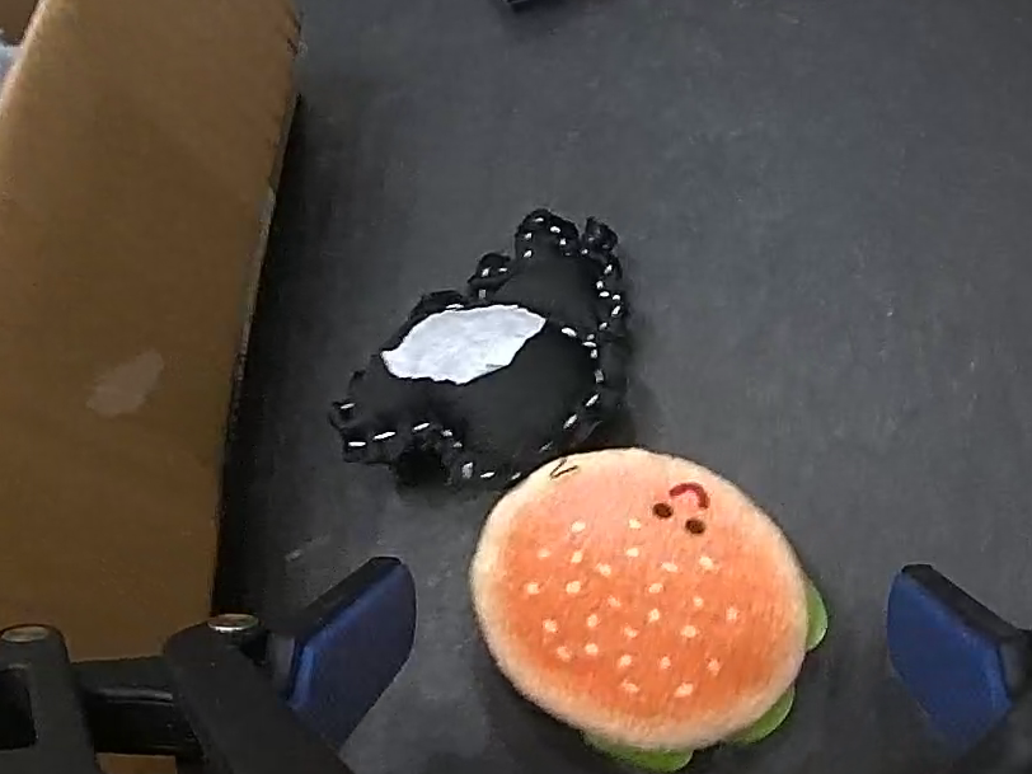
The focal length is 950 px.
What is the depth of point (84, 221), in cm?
13.3
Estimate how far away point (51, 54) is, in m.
0.126
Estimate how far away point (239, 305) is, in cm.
17.8
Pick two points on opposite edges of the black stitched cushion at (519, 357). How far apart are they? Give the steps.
Real span ≈ 5.8 cm
Endpoints: (386, 463), (621, 278)
Span in the image = √((621 - 386)² + (463 - 278)²) = 299 px
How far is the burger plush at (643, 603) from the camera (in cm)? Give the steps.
Real span ≈ 4.6 cm
Endpoints: (563, 724), (726, 479)
Span in the image = √((726 - 563)² + (724 - 479)²) = 294 px
Depth = focal length × real span / span in the image = 950 × 4.6 / 294 = 14.9 cm
